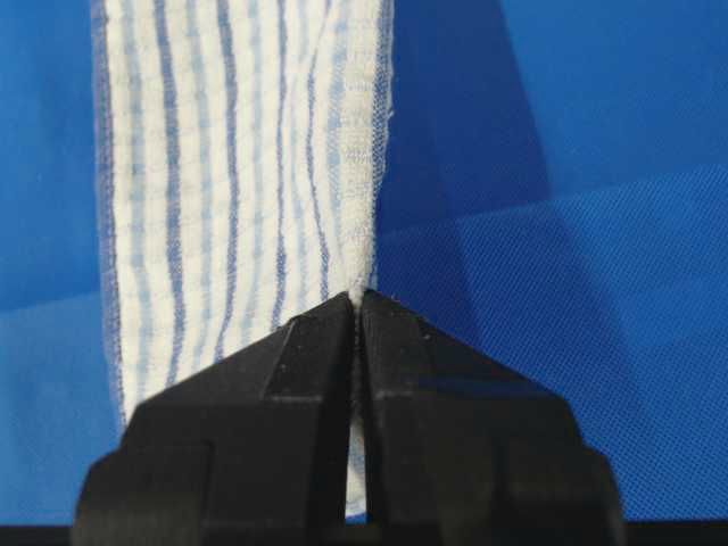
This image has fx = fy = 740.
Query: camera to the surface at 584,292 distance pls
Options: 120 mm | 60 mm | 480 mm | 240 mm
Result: 240 mm
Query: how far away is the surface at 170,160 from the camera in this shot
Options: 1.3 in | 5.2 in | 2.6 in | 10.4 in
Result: 10.4 in
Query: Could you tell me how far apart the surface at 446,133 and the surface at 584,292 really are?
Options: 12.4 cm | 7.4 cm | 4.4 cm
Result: 7.4 cm
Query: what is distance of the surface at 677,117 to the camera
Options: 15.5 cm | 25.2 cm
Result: 25.2 cm
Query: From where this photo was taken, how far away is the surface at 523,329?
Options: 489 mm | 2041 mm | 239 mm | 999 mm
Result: 239 mm
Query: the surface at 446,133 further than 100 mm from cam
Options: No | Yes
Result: Yes
